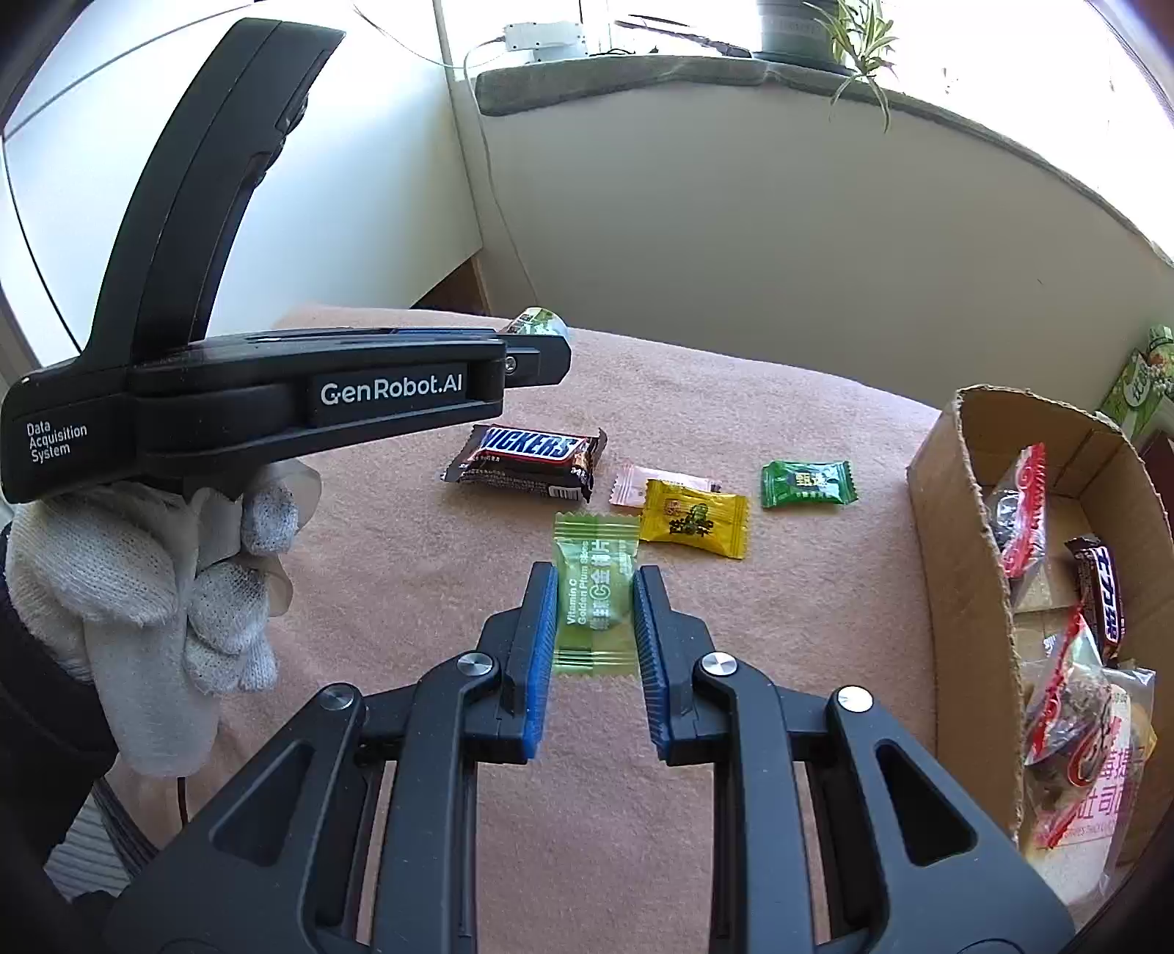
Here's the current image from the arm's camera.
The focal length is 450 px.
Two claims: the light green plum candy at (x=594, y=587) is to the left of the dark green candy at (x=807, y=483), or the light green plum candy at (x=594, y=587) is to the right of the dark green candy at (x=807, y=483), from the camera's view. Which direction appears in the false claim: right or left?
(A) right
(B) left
A
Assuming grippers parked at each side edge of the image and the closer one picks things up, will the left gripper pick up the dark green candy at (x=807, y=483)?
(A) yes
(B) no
B
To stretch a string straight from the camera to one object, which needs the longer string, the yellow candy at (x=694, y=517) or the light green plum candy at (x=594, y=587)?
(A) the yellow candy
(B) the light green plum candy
A
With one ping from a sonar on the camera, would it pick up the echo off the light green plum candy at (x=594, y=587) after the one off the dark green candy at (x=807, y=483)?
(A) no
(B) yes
A
